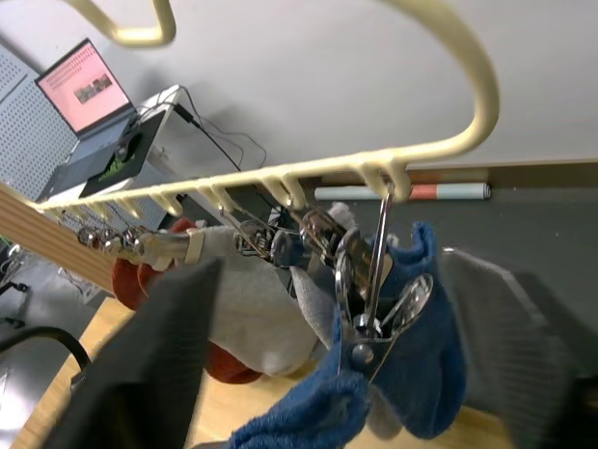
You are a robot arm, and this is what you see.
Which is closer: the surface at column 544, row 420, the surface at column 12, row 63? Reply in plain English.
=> In the comparison between the surface at column 544, row 420 and the surface at column 12, row 63, the closer to the camera is the surface at column 544, row 420.
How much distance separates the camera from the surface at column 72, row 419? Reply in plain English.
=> Measured from the camera, the surface at column 72, row 419 is 6.1 cm away.
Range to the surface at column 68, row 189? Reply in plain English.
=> The surface at column 68, row 189 lies at roughly 114.6 cm from the camera.
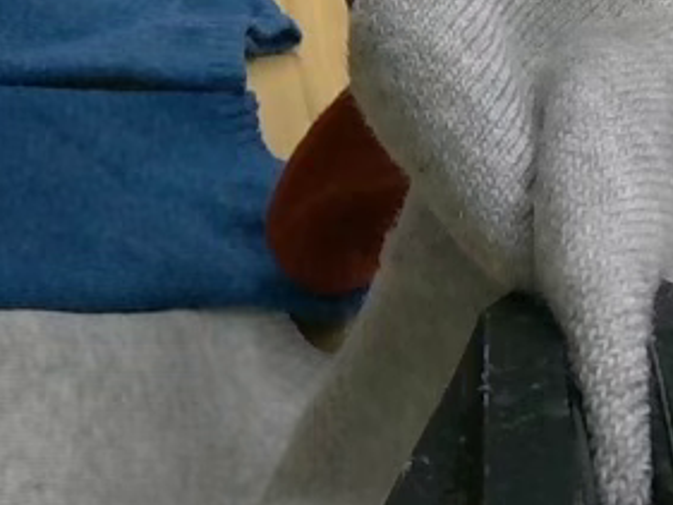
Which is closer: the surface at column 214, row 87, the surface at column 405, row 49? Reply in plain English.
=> In the comparison between the surface at column 214, row 87 and the surface at column 405, row 49, the closer to the camera is the surface at column 405, row 49.
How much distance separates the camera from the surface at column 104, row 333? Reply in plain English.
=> Measured from the camera, the surface at column 104, row 333 is 27.4 cm away.
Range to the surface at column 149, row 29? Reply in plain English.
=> The surface at column 149, row 29 lies at roughly 35.2 cm from the camera.
